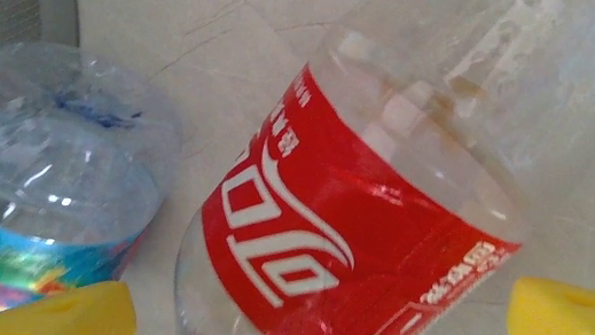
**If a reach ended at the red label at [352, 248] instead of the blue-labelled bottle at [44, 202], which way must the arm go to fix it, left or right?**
Left.

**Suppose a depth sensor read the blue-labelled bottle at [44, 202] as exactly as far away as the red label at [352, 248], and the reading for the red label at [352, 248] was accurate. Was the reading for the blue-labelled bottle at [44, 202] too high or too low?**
Too low.

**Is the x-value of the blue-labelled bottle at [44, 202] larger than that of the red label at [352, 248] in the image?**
No.

